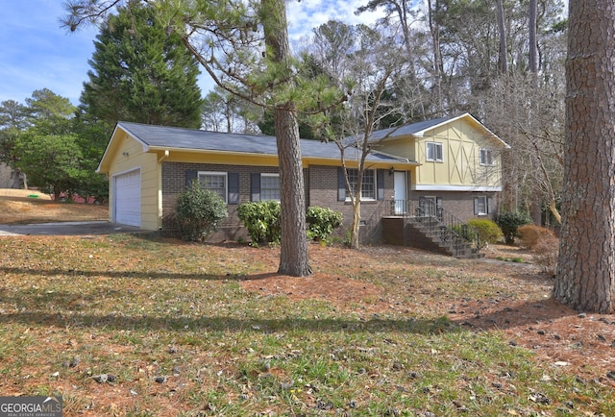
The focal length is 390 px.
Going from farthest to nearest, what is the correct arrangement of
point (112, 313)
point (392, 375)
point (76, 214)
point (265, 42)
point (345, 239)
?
point (76, 214) > point (345, 239) > point (265, 42) > point (112, 313) > point (392, 375)

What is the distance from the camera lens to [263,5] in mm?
5840

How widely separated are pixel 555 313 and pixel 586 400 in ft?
7.31

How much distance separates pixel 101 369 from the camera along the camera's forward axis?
3.22 meters

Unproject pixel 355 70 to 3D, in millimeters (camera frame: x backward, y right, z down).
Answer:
(-14828, 1808, -5241)

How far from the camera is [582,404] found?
120 inches

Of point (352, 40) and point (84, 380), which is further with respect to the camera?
point (352, 40)

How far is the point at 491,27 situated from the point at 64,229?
3101 centimetres

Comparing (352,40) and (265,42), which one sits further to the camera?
(352,40)

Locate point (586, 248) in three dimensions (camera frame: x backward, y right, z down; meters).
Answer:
(-5.02, 3.59, 0.51)

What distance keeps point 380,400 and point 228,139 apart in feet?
41.8

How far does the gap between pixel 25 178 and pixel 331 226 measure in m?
38.8

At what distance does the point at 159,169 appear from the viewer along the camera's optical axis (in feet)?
38.6

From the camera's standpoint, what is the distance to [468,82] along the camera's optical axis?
2991 centimetres

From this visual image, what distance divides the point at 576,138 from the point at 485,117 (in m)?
18.7

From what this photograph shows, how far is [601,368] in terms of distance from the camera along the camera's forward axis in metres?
3.62

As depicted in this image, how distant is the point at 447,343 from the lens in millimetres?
4254

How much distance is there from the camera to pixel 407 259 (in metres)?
12.0

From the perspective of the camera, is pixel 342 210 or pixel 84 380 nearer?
pixel 84 380

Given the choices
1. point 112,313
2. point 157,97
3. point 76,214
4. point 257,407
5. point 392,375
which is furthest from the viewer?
point 157,97

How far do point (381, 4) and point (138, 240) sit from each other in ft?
87.0

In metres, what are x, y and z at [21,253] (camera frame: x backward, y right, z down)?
(-7.94, -5.82, 0.91)

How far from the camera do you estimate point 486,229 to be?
61.8 feet
